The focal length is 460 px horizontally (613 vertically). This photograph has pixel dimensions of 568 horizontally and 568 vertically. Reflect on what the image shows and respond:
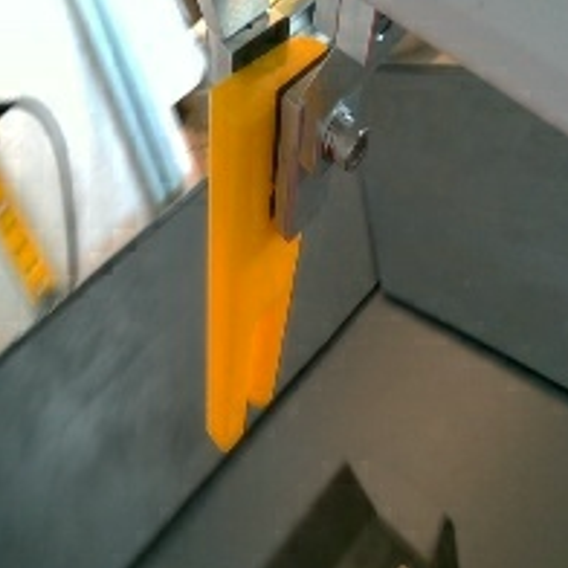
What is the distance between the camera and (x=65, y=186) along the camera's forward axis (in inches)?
20.71

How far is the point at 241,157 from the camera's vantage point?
11.9cm

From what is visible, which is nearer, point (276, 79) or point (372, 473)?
point (276, 79)

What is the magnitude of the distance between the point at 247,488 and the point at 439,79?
390 millimetres

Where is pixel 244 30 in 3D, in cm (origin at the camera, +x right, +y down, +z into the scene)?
(-1.0, -5.1, 12.0)

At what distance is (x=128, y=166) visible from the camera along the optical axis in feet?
1.849

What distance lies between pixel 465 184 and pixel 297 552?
0.326 meters

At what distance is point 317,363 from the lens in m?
0.522

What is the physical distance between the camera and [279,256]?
164 millimetres

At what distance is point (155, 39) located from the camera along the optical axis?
548 millimetres

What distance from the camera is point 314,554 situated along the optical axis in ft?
1.191

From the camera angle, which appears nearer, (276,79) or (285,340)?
(276,79)

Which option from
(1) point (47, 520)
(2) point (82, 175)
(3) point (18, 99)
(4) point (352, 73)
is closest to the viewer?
(4) point (352, 73)

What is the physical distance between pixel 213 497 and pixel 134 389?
114mm

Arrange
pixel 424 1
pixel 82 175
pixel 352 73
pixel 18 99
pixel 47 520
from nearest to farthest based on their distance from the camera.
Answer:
pixel 424 1 → pixel 352 73 → pixel 47 520 → pixel 18 99 → pixel 82 175

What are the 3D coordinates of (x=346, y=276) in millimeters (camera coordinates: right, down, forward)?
(74, -7, 557)

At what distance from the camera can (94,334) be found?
1.519 ft

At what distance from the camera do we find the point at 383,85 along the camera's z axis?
1.873ft

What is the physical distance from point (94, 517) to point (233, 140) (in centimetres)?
39.9

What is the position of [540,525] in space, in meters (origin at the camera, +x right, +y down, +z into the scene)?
(0.189, 0.135, 0.353)

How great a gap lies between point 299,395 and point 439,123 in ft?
0.901

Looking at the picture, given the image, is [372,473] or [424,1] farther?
[372,473]

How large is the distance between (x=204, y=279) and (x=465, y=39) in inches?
17.96
